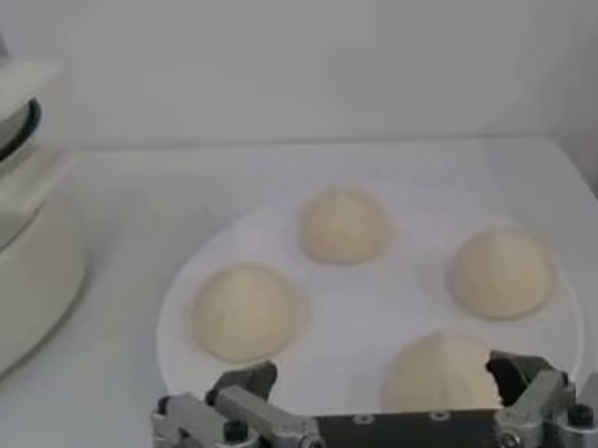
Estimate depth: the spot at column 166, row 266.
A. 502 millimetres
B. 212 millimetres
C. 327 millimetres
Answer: A.
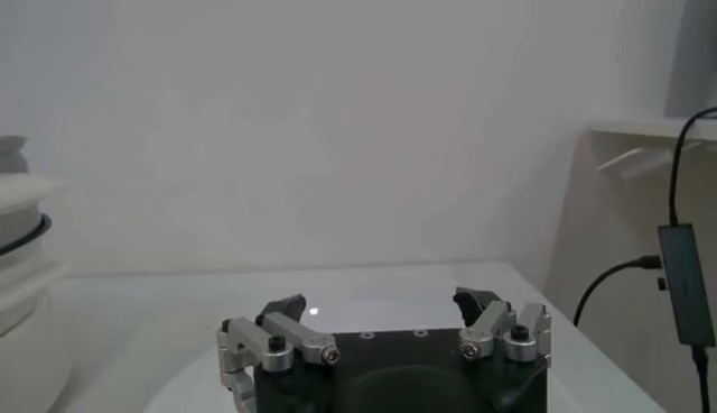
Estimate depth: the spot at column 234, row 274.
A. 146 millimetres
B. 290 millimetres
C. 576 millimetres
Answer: C.
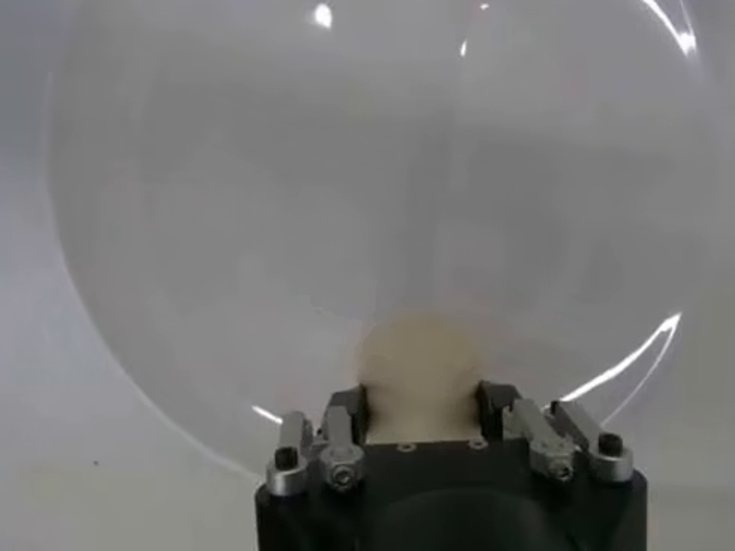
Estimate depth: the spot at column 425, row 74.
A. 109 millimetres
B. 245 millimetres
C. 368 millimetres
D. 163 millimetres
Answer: B.
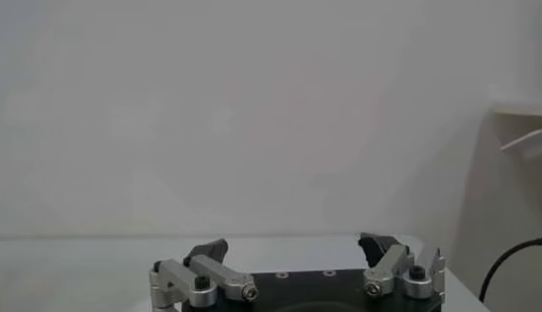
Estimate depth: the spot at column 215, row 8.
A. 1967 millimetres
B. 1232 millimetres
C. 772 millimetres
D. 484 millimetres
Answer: D.
